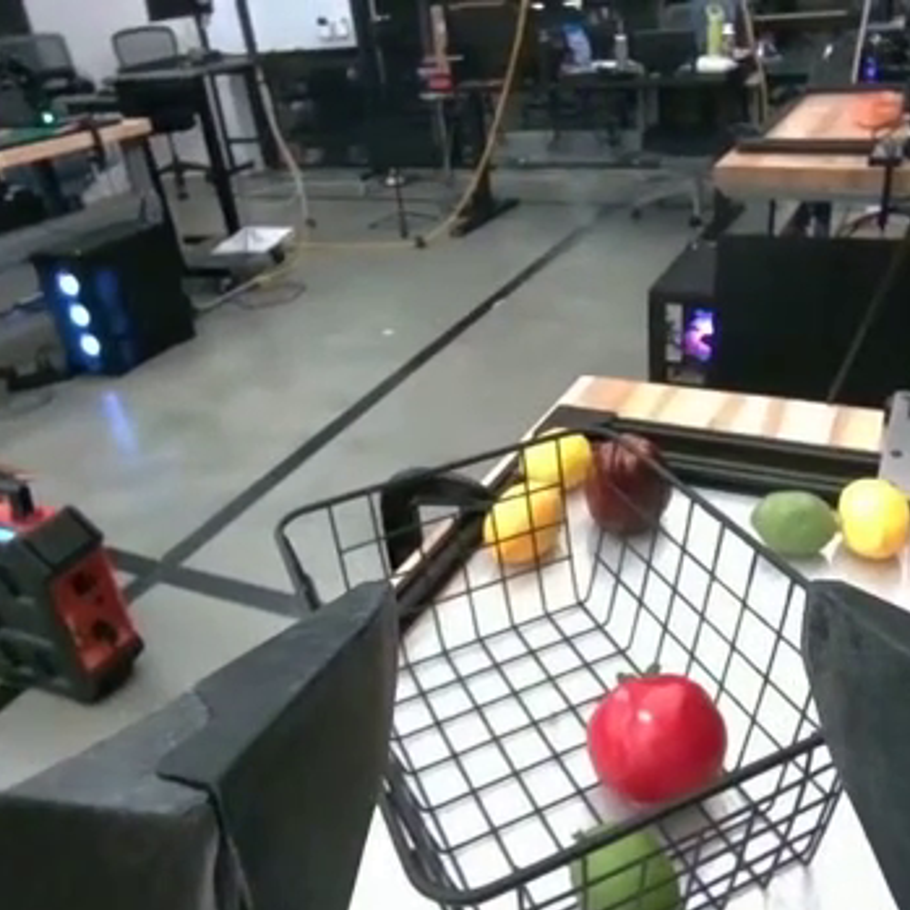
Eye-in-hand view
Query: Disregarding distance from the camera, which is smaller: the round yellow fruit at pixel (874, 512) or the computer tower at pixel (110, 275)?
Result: The round yellow fruit.
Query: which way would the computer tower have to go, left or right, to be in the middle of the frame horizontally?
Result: Right.
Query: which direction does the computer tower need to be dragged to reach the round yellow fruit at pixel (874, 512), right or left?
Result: Right.
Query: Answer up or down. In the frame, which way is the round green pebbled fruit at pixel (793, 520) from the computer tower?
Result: Down.
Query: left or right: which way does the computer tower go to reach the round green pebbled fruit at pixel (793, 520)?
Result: Right.
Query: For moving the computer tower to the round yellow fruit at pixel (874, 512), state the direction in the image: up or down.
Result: Down.
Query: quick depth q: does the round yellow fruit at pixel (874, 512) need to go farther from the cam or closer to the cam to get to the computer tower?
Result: Farther.
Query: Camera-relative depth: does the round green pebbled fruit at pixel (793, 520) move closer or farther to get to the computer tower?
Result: Farther.
